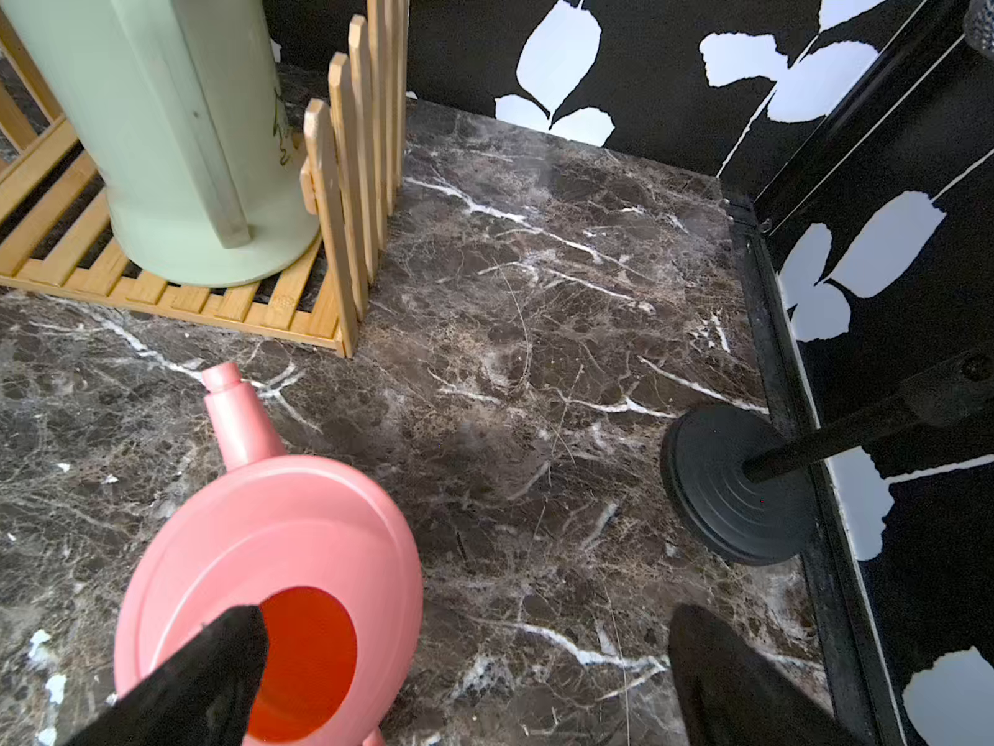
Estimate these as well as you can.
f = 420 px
1. Up-down offset from the TCP line to the sage-green container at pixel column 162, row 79, per the wrist camera? Round it.
12 cm up
2. left or right of the jaws: the sage-green container
left
3. What lateral correction lines the TCP up with the round black stand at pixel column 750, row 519? Round it.
20 cm to the right
